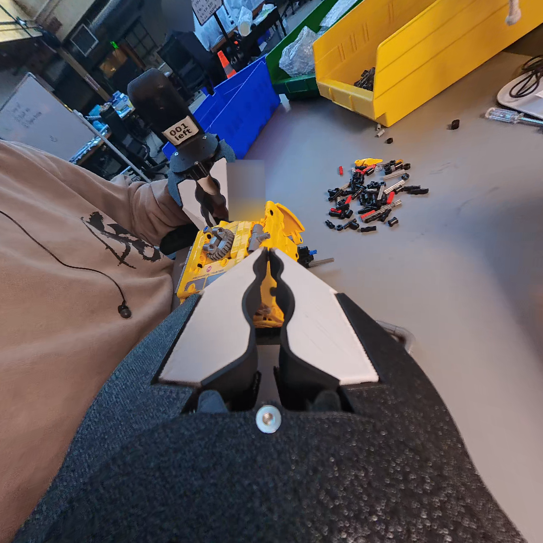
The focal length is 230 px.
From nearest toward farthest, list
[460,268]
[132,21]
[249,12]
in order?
[460,268]
[249,12]
[132,21]

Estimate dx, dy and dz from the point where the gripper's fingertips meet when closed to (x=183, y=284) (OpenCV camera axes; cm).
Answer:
(-7.5, 2.5, 4.2)

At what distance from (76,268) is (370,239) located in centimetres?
37.4

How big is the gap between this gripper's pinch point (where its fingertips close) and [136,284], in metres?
0.300

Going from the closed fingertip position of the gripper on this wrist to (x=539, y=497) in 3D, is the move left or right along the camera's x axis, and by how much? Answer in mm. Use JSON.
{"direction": "right", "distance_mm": 134}

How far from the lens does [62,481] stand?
0.046 m

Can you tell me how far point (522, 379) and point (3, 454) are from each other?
1.340ft

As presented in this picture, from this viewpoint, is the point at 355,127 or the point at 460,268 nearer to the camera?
the point at 460,268

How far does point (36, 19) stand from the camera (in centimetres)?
448.1

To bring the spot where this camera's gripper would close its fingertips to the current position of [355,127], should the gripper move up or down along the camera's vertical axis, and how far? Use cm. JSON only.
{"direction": "up", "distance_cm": 22.4}

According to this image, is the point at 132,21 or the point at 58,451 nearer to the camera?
the point at 58,451

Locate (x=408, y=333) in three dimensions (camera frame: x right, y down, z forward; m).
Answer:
(0.106, 0.048, 0.177)

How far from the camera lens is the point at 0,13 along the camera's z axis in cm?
413.9

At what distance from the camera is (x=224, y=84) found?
66.1 cm

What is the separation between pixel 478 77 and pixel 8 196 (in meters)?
0.619

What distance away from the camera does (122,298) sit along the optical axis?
1.089 feet

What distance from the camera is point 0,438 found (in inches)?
8.03

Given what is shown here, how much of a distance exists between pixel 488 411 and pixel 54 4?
8.031 m

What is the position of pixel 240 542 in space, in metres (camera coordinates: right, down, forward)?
(-0.005, 0.043, 0.036)

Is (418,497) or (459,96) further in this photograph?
(459,96)

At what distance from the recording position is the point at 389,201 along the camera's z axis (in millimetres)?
256

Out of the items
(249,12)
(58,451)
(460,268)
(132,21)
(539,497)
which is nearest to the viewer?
(539,497)

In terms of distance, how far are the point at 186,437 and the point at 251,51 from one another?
2.959m

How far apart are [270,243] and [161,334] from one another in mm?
113

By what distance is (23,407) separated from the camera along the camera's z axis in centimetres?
21.9

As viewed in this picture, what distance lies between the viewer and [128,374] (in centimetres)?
6.4

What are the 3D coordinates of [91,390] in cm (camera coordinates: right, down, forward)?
(-20.8, 13.8, 26.4)
